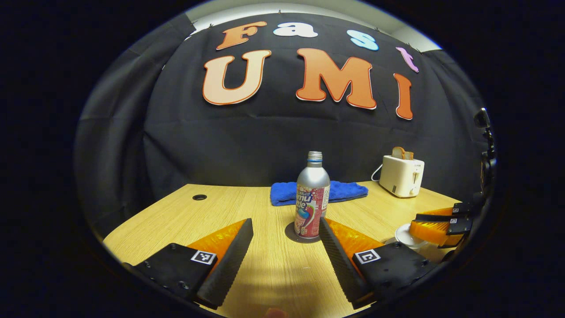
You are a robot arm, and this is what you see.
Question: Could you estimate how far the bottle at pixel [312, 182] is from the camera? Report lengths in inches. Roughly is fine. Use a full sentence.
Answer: Looking through the camera, the bottle at pixel [312, 182] is about 9 inches away.

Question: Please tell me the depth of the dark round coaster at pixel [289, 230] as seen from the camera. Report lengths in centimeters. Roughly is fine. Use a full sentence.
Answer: The estimated depth of the dark round coaster at pixel [289, 230] from the camera is 30 centimeters.

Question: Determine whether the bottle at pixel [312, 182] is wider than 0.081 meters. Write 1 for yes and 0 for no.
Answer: 0

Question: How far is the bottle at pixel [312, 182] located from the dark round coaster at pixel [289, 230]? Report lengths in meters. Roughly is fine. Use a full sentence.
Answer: The Euclidean distance from the bottle at pixel [312, 182] to the dark round coaster at pixel [289, 230] measures 0.16 meters.

